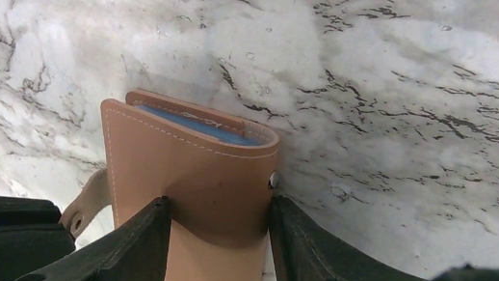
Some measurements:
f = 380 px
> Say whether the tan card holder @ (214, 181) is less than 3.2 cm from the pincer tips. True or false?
True
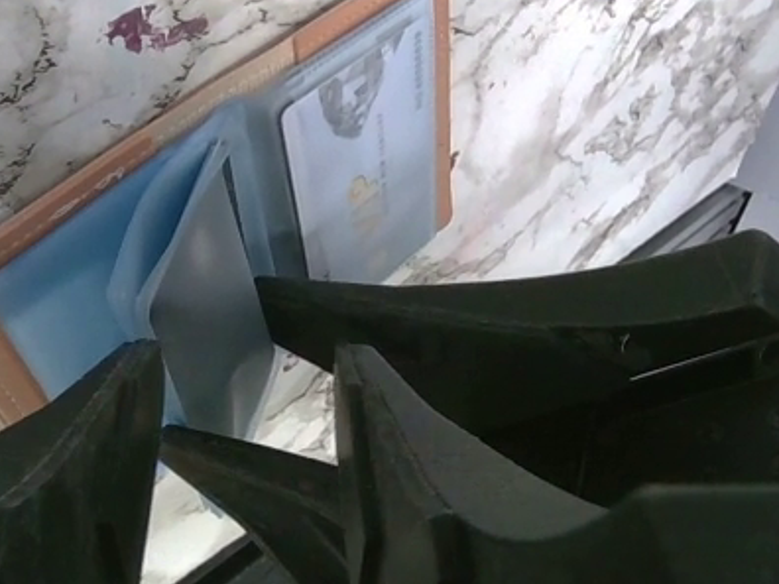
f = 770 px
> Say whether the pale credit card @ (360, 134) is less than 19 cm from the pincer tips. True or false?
True
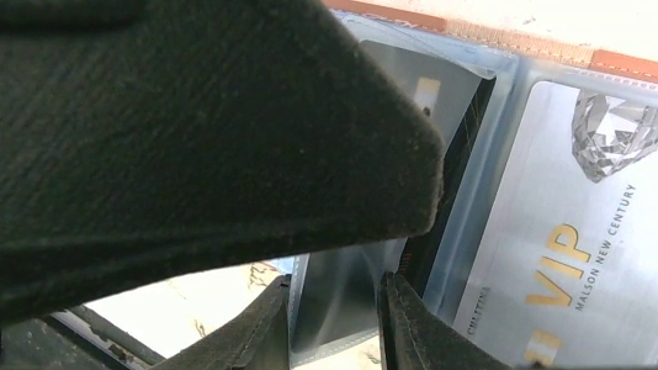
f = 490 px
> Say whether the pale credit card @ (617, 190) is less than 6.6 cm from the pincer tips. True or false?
False
